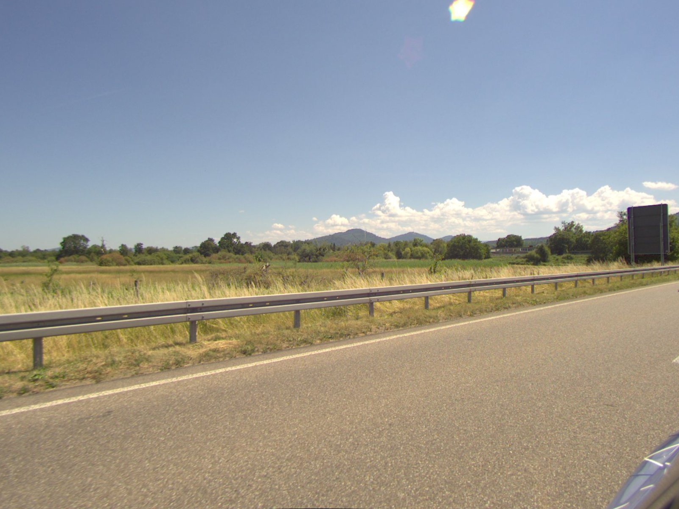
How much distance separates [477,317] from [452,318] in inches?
23.8

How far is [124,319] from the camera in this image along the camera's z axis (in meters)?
5.61

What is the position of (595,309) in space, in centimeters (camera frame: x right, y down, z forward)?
(658, 136, 1120)

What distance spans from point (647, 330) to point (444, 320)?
367 cm

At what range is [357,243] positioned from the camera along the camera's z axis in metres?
25.9

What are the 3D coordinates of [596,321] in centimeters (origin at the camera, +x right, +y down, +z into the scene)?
(541, 137, 918)

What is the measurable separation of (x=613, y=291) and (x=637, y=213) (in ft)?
69.7

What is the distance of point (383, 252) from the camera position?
2583 cm

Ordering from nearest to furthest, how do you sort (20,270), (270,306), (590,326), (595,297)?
(270,306) < (590,326) < (595,297) < (20,270)

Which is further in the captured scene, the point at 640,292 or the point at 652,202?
the point at 652,202

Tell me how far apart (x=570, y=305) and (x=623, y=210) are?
43519 mm

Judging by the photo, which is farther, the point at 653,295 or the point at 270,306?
the point at 653,295

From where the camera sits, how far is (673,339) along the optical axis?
738 cm

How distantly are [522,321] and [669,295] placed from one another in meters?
9.16

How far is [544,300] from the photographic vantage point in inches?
509

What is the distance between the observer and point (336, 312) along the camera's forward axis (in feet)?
34.7

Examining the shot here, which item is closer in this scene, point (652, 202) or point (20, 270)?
point (652, 202)

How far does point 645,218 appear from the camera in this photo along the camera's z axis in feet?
108

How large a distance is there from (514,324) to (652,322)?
2.96 metres

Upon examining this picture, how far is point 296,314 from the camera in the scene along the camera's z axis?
31.3 feet

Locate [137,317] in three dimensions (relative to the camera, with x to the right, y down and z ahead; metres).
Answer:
(-2.81, 0.84, 5.74)

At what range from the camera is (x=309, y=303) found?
775cm

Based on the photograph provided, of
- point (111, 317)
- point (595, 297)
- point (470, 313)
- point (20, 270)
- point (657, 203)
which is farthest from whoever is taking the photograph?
point (20, 270)
